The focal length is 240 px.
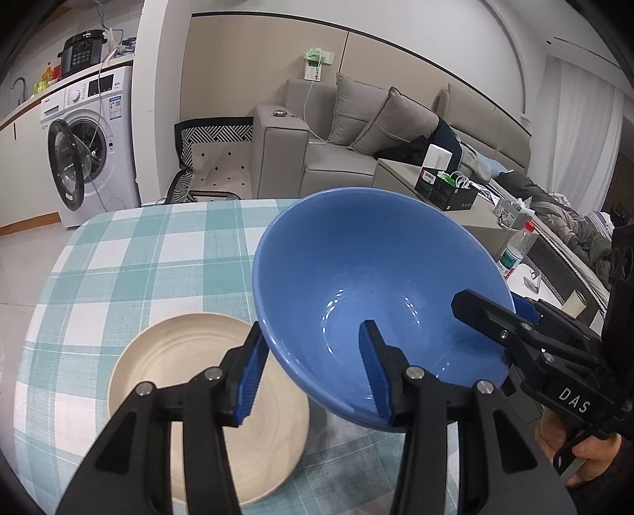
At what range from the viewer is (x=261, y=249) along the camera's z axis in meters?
0.129

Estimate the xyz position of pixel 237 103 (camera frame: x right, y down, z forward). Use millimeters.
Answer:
(-510, -1053, 1289)

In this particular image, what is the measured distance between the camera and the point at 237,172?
5.252ft

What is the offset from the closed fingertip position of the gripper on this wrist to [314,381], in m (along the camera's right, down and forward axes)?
(0.000, 0.011, -0.045)

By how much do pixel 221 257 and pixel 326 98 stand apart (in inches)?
55.13

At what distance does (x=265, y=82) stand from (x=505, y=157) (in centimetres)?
254.6

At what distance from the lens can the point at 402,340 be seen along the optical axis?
0.585ft

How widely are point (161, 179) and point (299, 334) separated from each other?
133.0 centimetres

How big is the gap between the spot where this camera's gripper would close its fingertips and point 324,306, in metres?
0.051

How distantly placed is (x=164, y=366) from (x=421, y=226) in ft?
0.953

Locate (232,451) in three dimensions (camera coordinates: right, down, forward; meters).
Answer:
(-0.077, 0.176, 0.167)

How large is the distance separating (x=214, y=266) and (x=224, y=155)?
1.472m

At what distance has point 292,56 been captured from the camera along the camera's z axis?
1.139 meters

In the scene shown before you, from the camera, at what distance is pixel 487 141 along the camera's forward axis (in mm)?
1740

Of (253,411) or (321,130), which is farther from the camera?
(321,130)

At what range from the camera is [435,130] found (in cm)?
118.2

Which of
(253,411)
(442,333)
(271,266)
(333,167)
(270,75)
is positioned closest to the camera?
(271,266)

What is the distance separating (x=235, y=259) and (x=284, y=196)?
0.741 m

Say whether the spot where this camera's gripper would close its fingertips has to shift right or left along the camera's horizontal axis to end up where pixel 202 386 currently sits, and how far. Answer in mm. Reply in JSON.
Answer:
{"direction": "left", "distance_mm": 38}

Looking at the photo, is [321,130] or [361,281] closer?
[361,281]

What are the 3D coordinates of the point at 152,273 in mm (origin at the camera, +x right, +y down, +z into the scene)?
(-250, 16, 313)

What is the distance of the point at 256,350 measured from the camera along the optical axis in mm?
96

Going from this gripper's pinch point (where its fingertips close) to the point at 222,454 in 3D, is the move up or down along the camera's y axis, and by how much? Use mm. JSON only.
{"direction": "down", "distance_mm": 16}

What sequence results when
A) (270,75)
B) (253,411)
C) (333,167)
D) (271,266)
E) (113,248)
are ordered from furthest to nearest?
1. (270,75)
2. (333,167)
3. (113,248)
4. (253,411)
5. (271,266)

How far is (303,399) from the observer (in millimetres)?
193

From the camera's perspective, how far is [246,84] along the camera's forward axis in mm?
1207

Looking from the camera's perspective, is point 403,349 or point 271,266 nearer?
point 271,266
